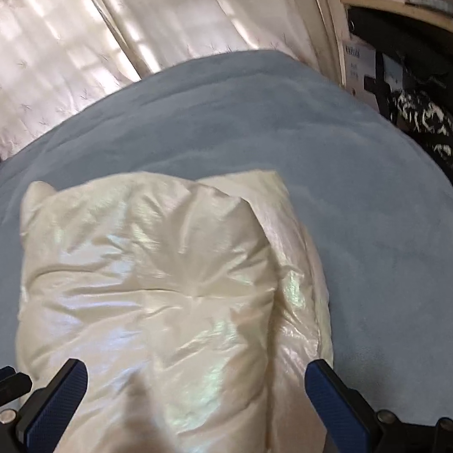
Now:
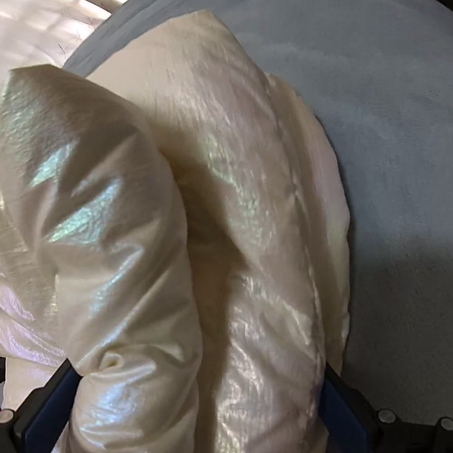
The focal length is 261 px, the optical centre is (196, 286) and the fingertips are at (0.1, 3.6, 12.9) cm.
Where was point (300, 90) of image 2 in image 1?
[310, 230]
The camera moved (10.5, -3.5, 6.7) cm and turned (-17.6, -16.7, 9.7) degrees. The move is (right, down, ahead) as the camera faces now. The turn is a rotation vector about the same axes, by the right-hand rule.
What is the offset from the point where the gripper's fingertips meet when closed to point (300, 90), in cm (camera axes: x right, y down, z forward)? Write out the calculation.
In image 1: (310, 230)
Lens distortion: large, but it has little effect on this depth
With the camera's turn undone = (310, 230) rotated by (17.6, 16.7, -9.7) degrees = (422, 77)
Shift in x = 422 − 300 = 122 px
Pixels from centre = 422 − 196 = 226 px
Depth = (focal length × move right − pixels from centre × move ahead) ÷ shift = (261 × 10.5 − 226 × 6.7) ÷ 122 = (2740.5 − 1514.2) ÷ 122 = 1226.3 ÷ 122 = 10.1 cm
Right of the camera ≈ 5.6 cm
Down from the camera ≈ -10.5 cm
Offset = (right, down, depth) − fingertips = (5.6, -10.5, 10.1) − (0.1, 3.6, 12.9) = (5.5, -14.1, -2.8) cm
Would closing now pinch that exact spot? no
